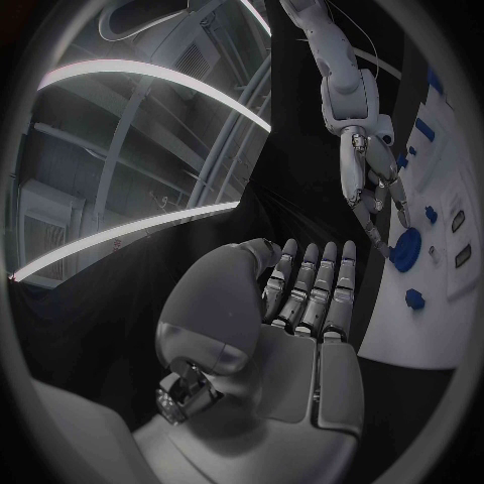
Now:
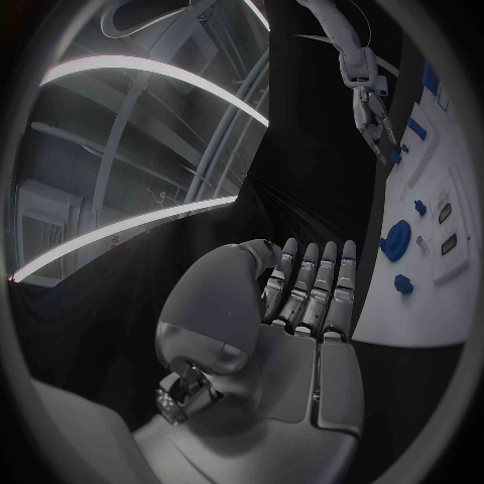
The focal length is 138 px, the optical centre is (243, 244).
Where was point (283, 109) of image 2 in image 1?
[285, 114]
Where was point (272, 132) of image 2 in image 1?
[274, 137]
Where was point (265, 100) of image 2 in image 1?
[267, 106]
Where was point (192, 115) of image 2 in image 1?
[194, 120]
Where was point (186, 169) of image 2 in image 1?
[188, 174]
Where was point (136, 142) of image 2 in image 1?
[139, 147]
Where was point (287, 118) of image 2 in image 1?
[290, 123]
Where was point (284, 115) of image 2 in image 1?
[287, 120]
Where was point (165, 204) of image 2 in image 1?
[168, 209]
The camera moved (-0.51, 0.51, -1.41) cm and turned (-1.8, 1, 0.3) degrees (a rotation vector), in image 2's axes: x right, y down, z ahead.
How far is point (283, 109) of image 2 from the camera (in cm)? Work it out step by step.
In image 1: (285, 114)
Lens distortion: too large to triangulate
Depth by eye ≈ 115.2 cm
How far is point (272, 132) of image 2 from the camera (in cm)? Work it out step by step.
In image 1: (274, 137)
Lens distortion: too large to triangulate
Depth by eye ≈ 135.6 cm
